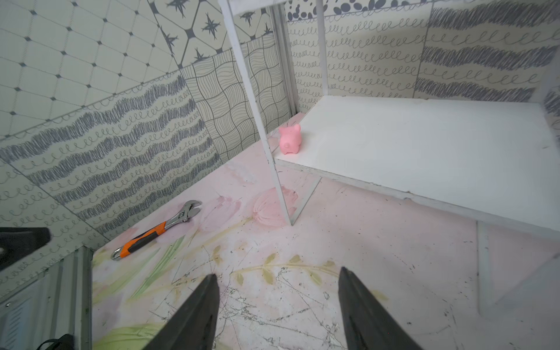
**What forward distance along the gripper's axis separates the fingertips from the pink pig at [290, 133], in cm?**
20.4 cm

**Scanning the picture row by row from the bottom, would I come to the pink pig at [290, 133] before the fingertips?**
no

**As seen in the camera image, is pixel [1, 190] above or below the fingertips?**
above

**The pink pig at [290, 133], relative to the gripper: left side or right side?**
right

